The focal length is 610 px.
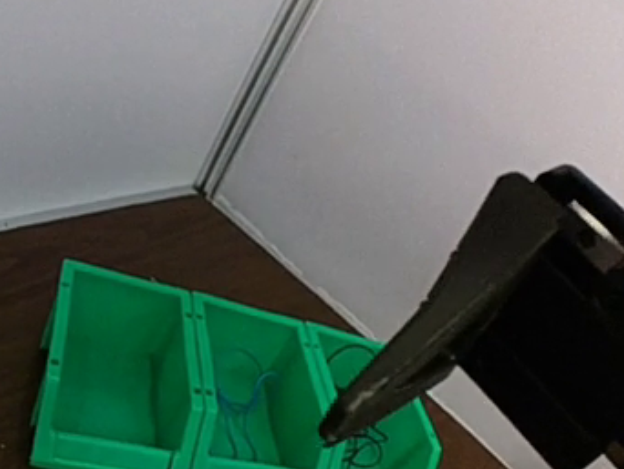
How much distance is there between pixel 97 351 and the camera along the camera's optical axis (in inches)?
20.98

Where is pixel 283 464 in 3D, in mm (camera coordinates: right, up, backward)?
(-23, -207, -527)

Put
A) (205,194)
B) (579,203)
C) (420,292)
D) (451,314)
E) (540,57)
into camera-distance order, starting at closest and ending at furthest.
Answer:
1. (451,314)
2. (579,203)
3. (540,57)
4. (420,292)
5. (205,194)

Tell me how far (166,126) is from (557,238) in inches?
27.42

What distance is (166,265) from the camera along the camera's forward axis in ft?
2.329

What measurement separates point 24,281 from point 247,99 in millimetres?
444

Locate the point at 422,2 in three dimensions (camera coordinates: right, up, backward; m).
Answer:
(0.146, 0.300, -0.753)

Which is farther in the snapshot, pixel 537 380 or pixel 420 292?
pixel 420 292

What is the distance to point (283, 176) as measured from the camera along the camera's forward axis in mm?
895

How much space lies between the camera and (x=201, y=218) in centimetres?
83.8

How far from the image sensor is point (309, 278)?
35.31 inches

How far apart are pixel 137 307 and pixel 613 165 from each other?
0.551 m

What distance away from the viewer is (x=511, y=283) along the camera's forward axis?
146 millimetres

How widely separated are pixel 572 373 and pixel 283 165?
0.749 metres

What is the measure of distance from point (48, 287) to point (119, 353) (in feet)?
0.353

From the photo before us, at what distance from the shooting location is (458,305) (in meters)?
0.131

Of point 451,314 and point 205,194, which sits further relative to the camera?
point 205,194

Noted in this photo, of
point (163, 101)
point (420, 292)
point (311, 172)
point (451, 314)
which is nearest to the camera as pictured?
point (451, 314)

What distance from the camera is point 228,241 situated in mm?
824

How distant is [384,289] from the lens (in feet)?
2.756

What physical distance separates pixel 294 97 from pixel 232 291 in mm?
305

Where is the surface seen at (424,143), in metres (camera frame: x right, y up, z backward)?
(0.145, 0.118, -0.782)

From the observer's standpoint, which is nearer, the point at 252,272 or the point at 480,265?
the point at 480,265
